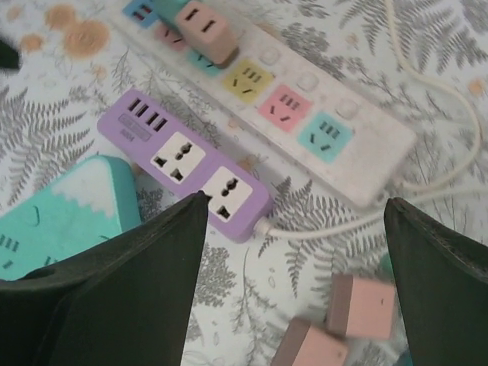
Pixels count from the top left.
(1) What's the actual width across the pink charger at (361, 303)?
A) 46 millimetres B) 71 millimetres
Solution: A)
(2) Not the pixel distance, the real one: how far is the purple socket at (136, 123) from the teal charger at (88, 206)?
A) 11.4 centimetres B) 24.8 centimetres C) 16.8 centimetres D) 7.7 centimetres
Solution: D)
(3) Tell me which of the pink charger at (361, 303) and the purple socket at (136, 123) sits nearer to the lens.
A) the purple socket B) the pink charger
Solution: B)
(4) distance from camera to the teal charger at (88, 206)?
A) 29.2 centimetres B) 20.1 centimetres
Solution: A)
